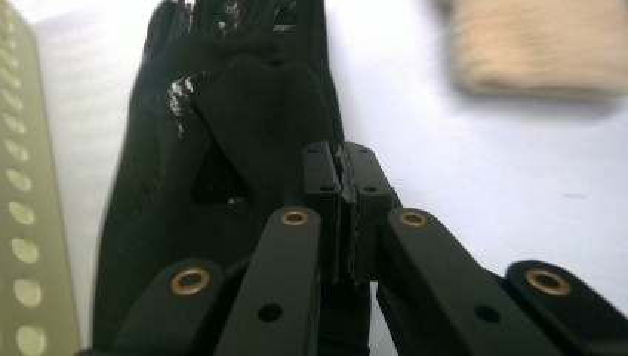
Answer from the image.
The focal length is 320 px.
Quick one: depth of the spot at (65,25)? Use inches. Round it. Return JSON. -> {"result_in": 8}
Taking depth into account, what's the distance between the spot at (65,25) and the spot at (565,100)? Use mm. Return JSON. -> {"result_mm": 274}
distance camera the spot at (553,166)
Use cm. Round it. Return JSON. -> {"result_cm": 13}
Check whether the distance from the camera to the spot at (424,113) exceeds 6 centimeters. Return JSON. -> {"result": true}
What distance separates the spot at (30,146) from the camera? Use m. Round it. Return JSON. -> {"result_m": 0.13}
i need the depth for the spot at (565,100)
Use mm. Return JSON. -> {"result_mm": 146}
